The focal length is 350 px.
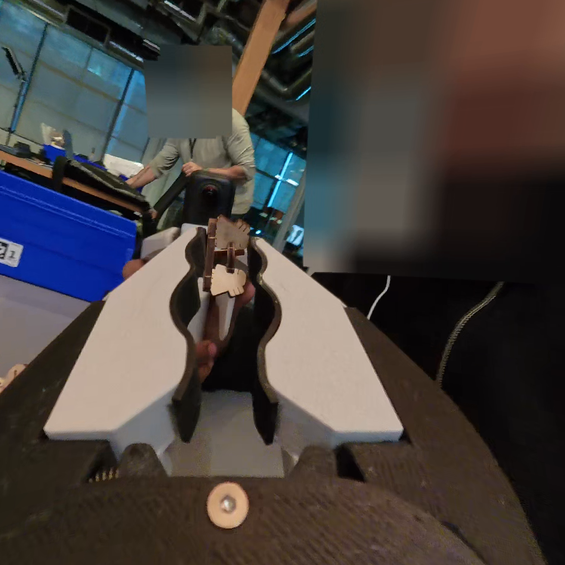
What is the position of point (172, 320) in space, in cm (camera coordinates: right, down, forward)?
(-2.9, 0.9, 8.6)

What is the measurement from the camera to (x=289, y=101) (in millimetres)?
4310

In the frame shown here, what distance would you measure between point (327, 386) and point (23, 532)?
0.06 metres

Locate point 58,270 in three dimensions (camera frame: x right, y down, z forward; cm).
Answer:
(-29.2, -1.7, 40.9)

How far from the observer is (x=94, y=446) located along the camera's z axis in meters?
0.06

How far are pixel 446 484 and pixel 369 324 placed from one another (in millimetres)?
38

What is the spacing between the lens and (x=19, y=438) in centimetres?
5.7

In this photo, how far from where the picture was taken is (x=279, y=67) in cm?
388.1

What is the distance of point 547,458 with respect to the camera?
0.793 ft

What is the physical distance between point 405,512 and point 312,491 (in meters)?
0.01

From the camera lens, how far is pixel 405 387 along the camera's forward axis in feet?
0.25

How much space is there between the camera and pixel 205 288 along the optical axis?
0.13 metres

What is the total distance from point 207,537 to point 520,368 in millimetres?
276

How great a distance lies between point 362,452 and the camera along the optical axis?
65mm

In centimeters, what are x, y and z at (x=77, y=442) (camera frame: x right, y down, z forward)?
(-3.7, 2.8, 5.8)

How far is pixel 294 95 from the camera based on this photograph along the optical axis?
395.9 cm
